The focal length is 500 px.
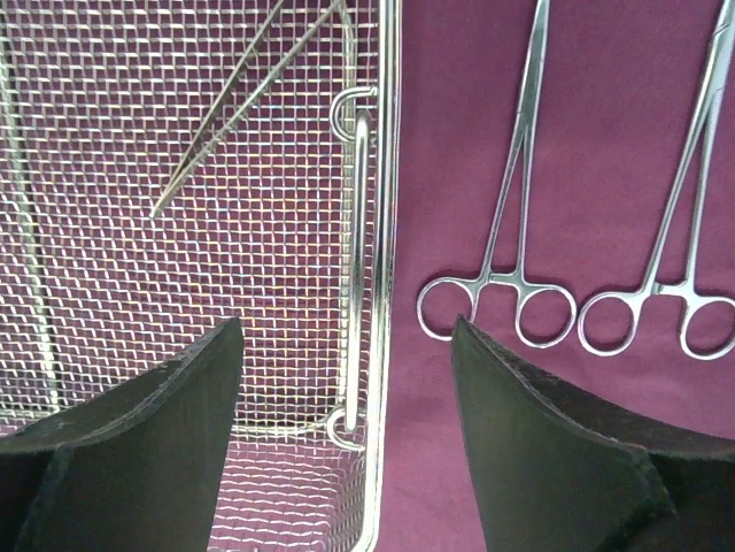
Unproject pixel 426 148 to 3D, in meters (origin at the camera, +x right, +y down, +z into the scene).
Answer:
(0.025, -0.054, 0.211)

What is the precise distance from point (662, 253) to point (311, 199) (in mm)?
156

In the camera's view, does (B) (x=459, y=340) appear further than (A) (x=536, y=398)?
Yes

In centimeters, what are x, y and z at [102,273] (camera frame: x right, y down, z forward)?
(-12.7, -0.1, 23.2)

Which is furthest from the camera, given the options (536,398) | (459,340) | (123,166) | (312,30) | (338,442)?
(338,442)

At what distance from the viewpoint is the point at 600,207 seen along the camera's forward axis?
0.707 feet

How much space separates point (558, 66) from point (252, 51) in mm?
124

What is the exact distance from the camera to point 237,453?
0.256 metres

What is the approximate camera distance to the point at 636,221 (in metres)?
0.216

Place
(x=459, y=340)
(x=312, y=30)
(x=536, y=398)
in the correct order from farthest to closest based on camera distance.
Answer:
(x=312, y=30)
(x=459, y=340)
(x=536, y=398)

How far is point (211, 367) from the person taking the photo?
4.45 inches

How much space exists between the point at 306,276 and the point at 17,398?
0.564 feet

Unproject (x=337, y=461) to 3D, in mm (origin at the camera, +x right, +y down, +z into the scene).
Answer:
(-16, 94, 250)

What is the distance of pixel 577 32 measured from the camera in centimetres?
19.6

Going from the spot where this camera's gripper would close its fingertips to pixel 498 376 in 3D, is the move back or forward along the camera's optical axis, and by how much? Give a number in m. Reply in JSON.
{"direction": "back", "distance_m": 0.046}

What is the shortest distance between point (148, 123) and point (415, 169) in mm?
117

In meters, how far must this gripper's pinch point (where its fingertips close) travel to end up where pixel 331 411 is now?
0.111

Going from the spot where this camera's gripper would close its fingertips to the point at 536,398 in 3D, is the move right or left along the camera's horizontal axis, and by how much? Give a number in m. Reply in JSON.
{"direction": "right", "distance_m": 0.037}

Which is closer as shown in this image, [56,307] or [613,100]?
[613,100]

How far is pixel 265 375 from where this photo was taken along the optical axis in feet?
0.793

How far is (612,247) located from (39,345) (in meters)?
0.279

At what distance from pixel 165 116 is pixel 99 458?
0.595 feet

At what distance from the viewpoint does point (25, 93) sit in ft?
0.686

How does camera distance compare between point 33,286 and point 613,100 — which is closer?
point 613,100

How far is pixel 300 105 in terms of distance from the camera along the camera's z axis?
206mm

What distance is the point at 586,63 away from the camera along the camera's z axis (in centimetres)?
19.9

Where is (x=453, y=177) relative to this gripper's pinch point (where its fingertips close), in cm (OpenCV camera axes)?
(4.3, -5.9, 6.4)
